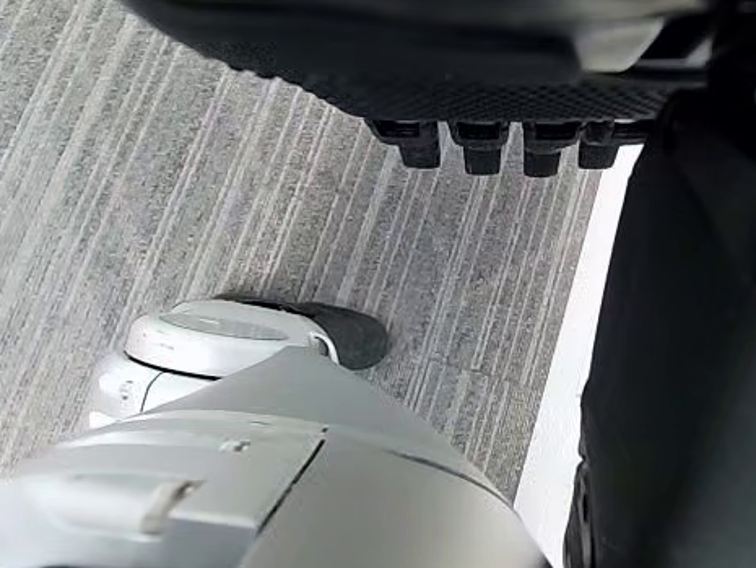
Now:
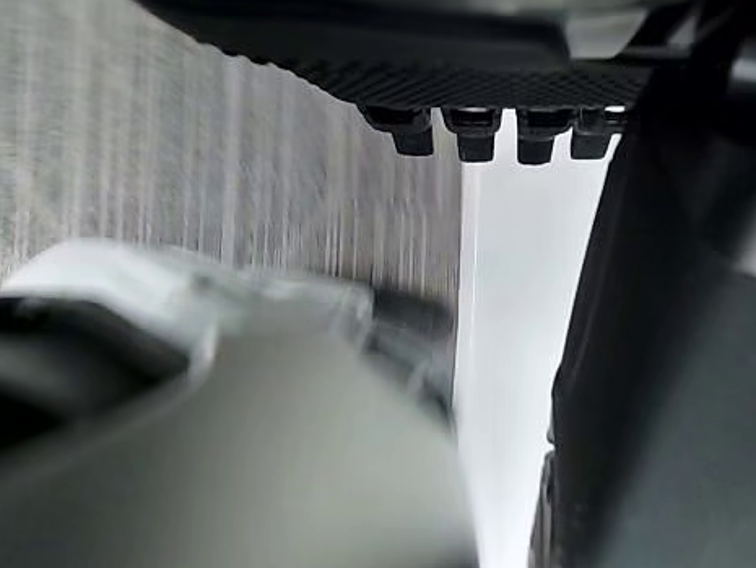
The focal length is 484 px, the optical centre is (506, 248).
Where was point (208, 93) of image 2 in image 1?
[341, 228]
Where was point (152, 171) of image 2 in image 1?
[267, 292]
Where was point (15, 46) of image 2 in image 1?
[177, 148]
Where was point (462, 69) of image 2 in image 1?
on the gripper
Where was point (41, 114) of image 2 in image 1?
[182, 218]
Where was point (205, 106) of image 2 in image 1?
[334, 240]
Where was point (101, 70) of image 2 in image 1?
[251, 188]
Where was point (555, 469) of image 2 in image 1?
on the gripper
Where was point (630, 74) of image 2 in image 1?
on the gripper
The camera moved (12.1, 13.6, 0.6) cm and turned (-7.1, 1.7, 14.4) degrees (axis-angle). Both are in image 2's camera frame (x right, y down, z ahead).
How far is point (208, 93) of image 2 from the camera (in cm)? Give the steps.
Match in image 1: (341, 228)
Lens distortion: small
Without the rotation = (341, 228) rotated by (7.1, -1.7, -14.4) degrees = (316, 212)
Parallax in y = 212 − 93 = 119 px
Pixels from centre = 212 − 248 = -36 px
Depth = (focal length × move down − pixels from centre × move ahead) / parallax = (484 × 13.6 − (-36) × 0.6) / 119 = (6582.4 − (-21.6)) / 119 = 6604 / 119 = 55.5 cm
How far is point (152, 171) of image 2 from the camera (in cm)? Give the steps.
Match in image 1: (267, 292)
Lens distortion: small
Without the rotation = (267, 292) rotated by (7.1, -1.7, -14.4) degrees = (263, 293)
Parallax in y = 293 − 171 = 122 px
Pixels from centre = 293 − 248 = 45 px
Depth = (focal length × move down − pixels from centre × move ahead) / parallax = (484 × 13.6 − 45 × 0.6) / 122 = (6582.4 − 27) / 122 = 6555.4 / 122 = 53.7 cm
